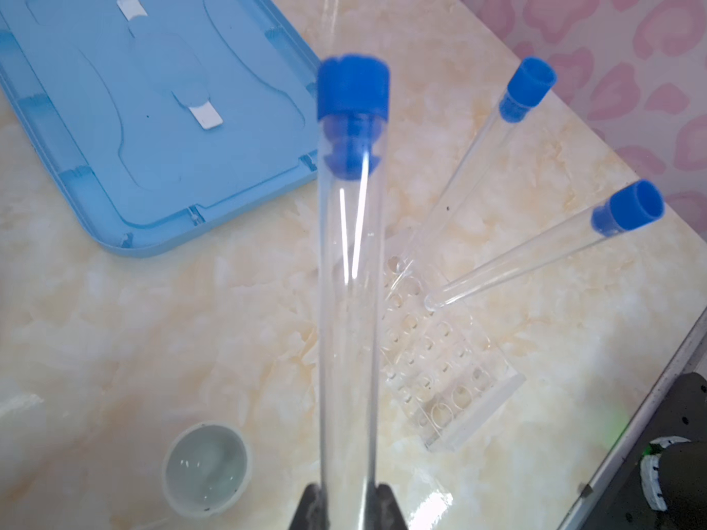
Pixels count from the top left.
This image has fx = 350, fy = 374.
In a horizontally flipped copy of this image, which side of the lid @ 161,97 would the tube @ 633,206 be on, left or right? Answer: left
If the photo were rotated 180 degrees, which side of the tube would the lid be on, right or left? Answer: right
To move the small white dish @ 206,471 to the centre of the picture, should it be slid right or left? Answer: right
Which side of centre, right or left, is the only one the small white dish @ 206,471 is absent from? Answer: right
